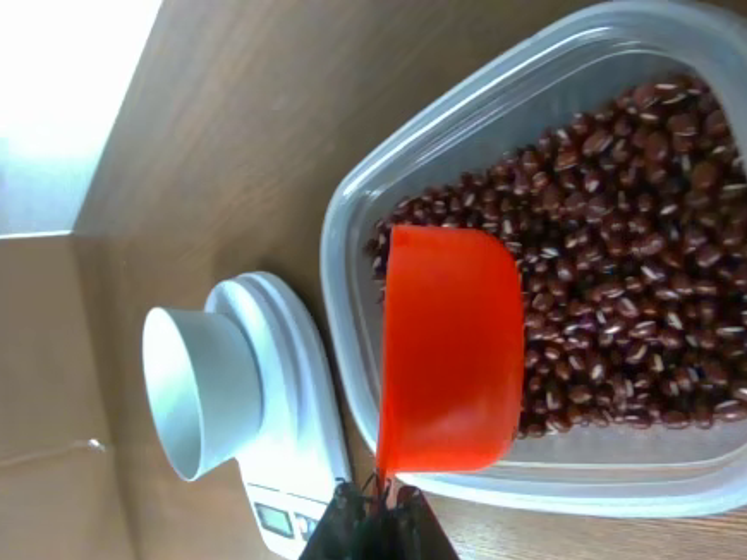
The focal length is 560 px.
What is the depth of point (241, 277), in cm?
39.4
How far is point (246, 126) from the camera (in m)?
0.43
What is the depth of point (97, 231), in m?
0.91
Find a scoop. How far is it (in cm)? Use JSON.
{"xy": [452, 361], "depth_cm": 9.3}
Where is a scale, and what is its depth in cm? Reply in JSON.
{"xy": [284, 440], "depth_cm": 36.8}
